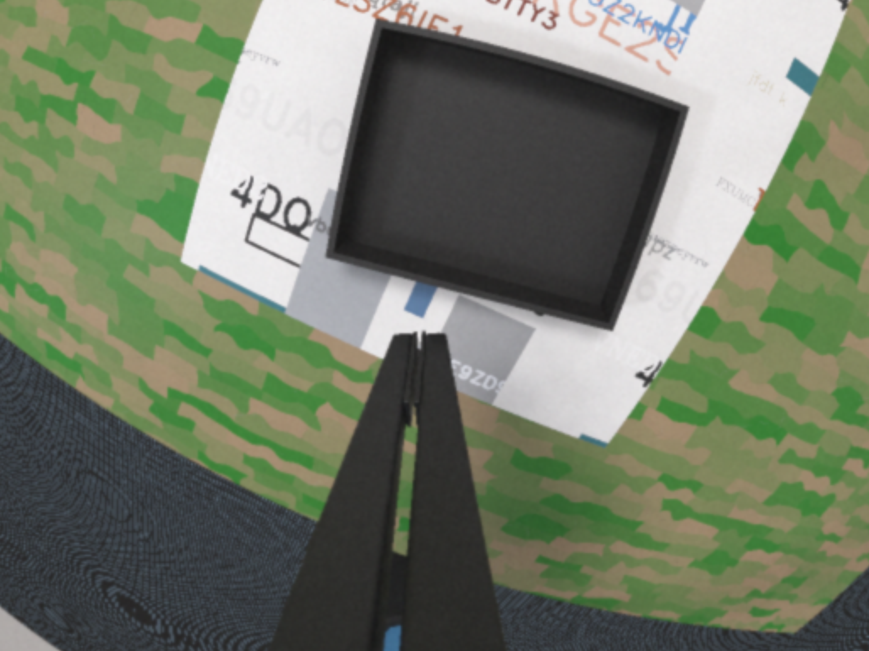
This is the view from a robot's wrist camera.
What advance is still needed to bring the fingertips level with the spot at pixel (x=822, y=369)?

Close to 10.1 centimeters.

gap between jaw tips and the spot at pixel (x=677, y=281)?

16.6 centimeters in a straight line.

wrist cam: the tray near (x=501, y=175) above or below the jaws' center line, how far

Offset is 1.2 centimeters up.

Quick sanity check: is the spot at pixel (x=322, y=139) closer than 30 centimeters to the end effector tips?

yes

